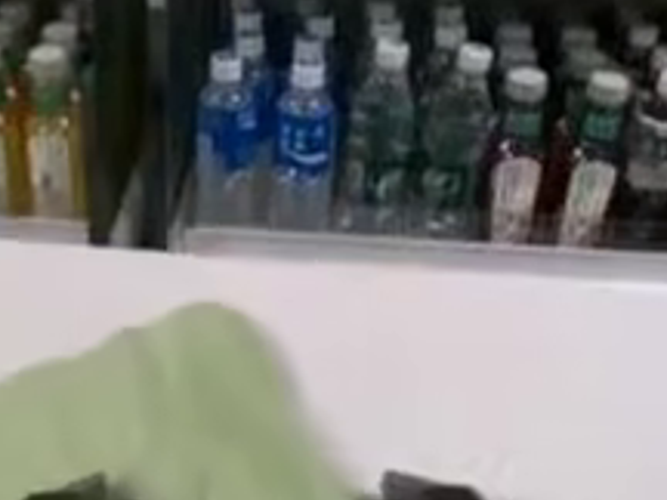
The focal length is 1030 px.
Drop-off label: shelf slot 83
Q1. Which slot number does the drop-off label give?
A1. The label gives shelf slot 83.

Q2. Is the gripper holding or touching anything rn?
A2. Can't tell for sure from this view.

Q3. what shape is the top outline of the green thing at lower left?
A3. It's a rounded hump that slopes down on both sides.

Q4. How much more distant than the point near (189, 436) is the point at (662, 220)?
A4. It's 85 centimetres deeper.

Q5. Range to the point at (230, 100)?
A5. Roughly 102 centimetres from the viewpoint.

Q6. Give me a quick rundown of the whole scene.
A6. Rows of capped drink bottles stand on a shelf at the top, behind a clear front edge. Below is a plain white surface with a blurry light green shape at the lower left. Dark tips, probably the gripper's, poke in at the bottom edge.

